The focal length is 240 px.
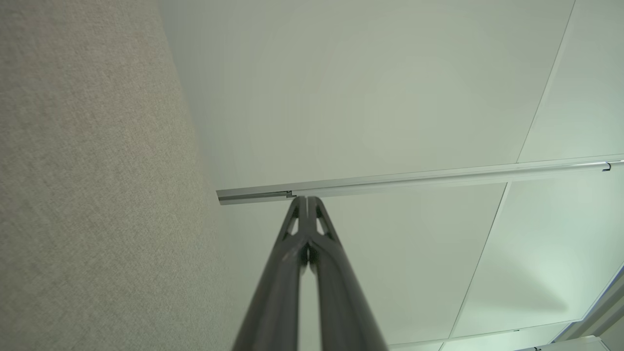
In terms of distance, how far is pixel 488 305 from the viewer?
1091 mm

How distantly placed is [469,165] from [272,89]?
634 millimetres

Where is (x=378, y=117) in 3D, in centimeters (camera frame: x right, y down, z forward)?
(18.3, -19.1, 65.9)

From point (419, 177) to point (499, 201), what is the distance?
1.062ft

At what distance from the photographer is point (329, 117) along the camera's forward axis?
66.5 centimetres

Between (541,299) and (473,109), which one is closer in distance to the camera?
(473,109)

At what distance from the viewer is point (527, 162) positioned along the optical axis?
28.67 inches

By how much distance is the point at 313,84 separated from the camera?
2.042 feet

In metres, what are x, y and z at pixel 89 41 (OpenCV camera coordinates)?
(-0.177, -0.115, 0.179)

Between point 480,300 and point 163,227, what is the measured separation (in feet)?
4.38

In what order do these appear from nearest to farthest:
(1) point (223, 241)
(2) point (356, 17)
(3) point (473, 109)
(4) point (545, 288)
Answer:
(1) point (223, 241) < (2) point (356, 17) < (3) point (473, 109) < (4) point (545, 288)

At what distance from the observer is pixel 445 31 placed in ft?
1.89

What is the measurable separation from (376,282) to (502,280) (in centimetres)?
55.2

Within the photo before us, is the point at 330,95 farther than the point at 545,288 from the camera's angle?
No

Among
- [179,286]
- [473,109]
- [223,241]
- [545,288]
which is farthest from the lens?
[545,288]

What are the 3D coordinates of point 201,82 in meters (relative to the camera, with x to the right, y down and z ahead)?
(-0.285, -0.268, 0.610)

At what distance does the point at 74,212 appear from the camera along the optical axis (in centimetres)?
15.3

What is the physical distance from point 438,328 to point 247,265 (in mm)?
1006

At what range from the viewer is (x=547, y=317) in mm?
1150

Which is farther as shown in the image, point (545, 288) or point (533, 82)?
point (545, 288)

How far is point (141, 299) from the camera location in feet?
0.67

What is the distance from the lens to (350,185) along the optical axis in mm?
787

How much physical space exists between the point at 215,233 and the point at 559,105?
95.5 cm
